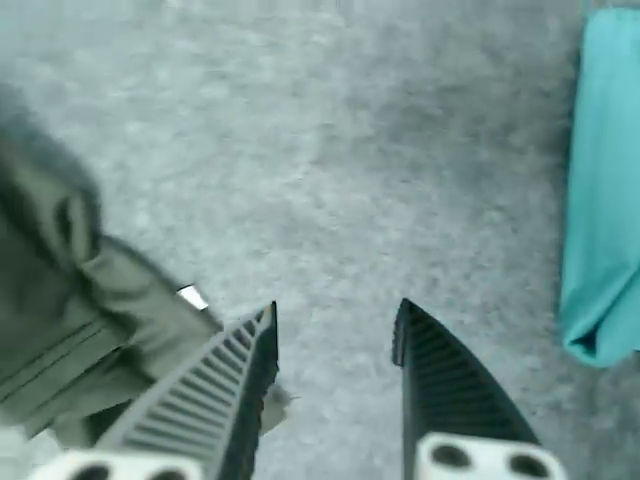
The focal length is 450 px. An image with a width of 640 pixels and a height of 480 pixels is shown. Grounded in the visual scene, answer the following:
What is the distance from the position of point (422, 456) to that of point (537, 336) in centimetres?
18.1

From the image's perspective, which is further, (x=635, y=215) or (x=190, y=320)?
(x=190, y=320)

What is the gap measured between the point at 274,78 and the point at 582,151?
0.141 metres

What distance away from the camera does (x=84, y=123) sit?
219 mm

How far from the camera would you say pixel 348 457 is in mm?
245

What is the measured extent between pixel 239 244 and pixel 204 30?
10.1 centimetres

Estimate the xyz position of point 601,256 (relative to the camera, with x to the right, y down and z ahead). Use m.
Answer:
(0.128, 0.007, 0.204)

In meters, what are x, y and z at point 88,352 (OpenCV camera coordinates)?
(-0.109, 0.053, 0.215)

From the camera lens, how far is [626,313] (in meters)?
0.199

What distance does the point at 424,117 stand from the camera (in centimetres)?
20.8

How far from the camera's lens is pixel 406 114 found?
209mm

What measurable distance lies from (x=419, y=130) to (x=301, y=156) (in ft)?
0.185

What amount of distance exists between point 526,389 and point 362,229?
0.389 feet

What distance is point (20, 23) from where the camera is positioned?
211 millimetres

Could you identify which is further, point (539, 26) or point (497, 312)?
point (497, 312)

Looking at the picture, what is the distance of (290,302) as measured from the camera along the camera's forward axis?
232mm

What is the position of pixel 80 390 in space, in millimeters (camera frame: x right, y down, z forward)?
(-111, 70, 212)

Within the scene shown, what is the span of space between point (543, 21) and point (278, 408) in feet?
0.725

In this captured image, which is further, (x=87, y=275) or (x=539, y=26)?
(x=87, y=275)

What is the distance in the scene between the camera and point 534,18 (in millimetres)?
198

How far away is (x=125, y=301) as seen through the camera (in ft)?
0.756
